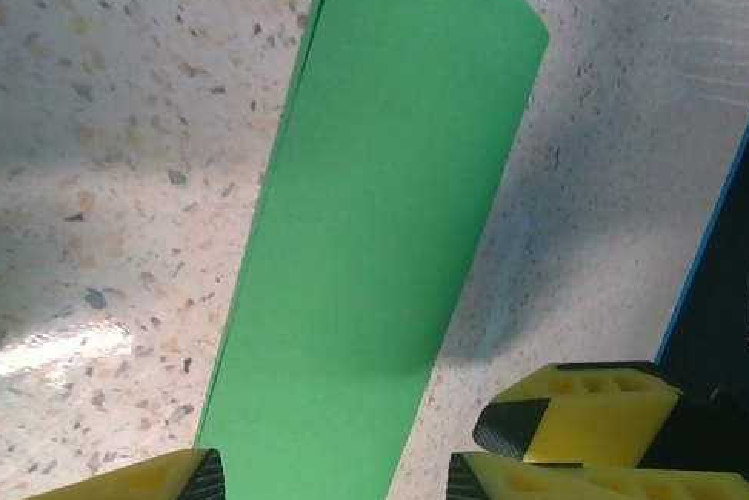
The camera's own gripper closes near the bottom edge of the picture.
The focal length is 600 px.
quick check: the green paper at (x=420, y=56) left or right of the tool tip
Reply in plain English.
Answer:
For the green paper, it's right.
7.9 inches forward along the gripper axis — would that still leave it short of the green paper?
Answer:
no
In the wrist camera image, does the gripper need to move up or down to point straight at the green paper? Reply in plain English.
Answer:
Up.
